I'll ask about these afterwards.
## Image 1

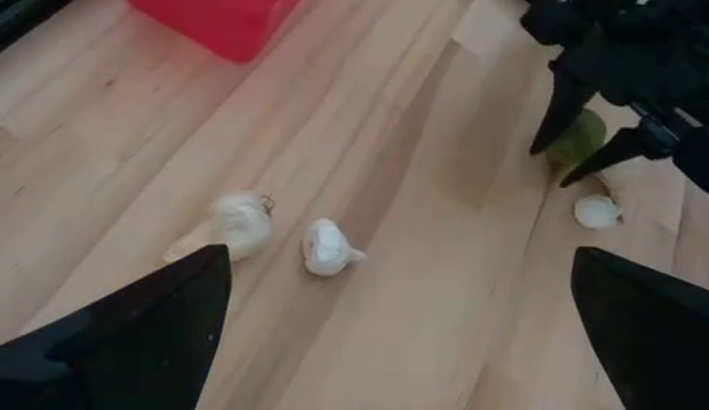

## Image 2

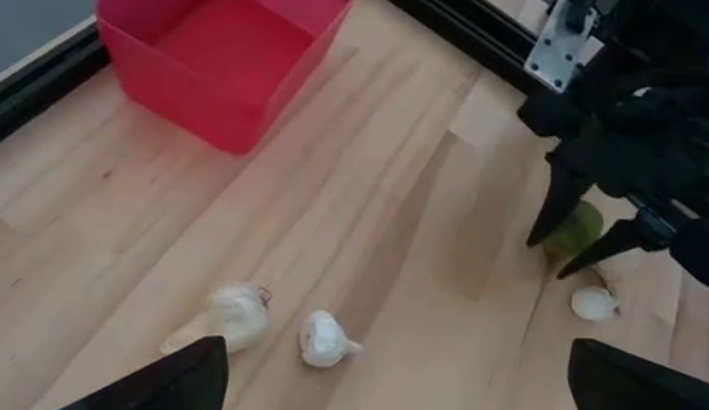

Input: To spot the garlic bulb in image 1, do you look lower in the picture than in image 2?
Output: No
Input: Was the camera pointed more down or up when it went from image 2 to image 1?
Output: Down
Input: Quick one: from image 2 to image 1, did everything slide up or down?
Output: Up
